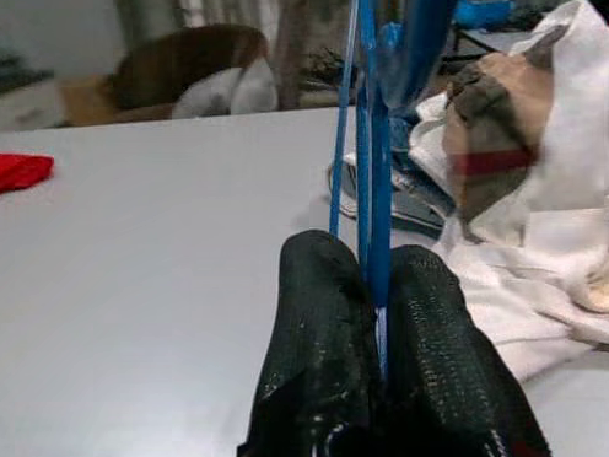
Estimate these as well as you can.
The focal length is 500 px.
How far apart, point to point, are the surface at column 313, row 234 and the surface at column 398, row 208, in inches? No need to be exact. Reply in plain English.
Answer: Straight-line distance, the surface at column 313, row 234 to the surface at column 398, row 208: 14 inches.
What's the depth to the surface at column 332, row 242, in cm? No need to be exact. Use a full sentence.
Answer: The surface at column 332, row 242 is at a depth of 9 centimetres.
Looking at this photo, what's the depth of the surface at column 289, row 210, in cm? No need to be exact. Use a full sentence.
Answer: In this image, the depth of the surface at column 289, row 210 is roughly 49 centimetres.
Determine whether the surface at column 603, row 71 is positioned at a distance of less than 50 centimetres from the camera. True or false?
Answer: True
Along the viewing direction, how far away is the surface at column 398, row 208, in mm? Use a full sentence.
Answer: The distance between the lens and the surface at column 398, row 208 is 429 millimetres.
